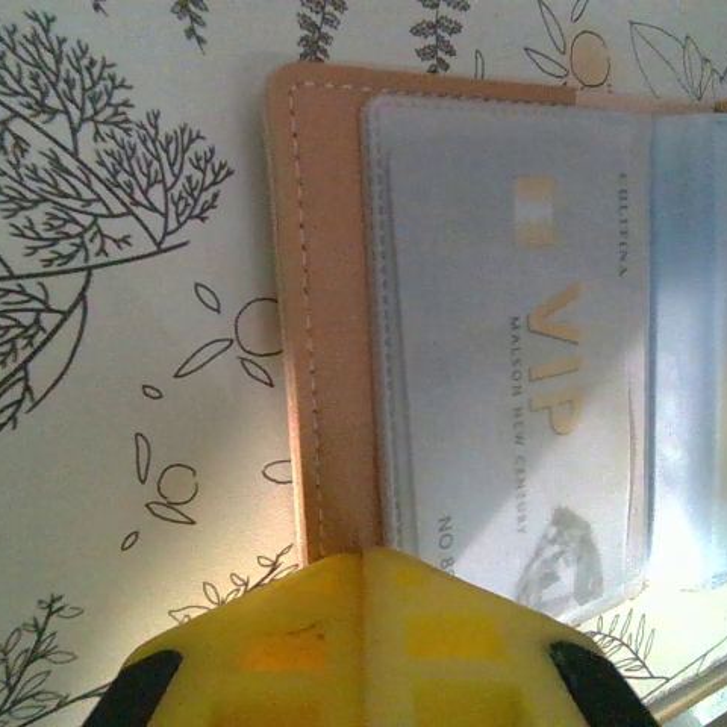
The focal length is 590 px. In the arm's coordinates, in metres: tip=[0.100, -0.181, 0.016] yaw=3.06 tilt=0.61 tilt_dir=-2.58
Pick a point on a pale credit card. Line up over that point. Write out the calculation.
Pale credit card: pixel (511, 205)
Where the gripper would land: (348, 567)
Offset right in the picture ≈ 0.025 m
Offset up in the picture ≈ 0.059 m
Picture right, in the arm's axes = (cos(yaw), sin(yaw)) = (cos(3.06), sin(3.06)) = (-0.997, 0.082)
Picture up, in the arm's axes = (-sin(yaw), cos(yaw)) = (-0.082, -0.997)
Move = offset right × picture right + offset up × picture up = 0.025 × (-0.997, 0.082) + 0.059 × (-0.082, -0.997) = (-0.030, -0.057) m
Goal = tip + move = (0.100, -0.181) + (-0.030, -0.057) = (0.070, -0.238) m
Distance to move = √((-0.030)² + (-0.057)²) = 0.064 m
Lined up before the move (within 0.02 m)? 0.064 ≥ 0.02, so no
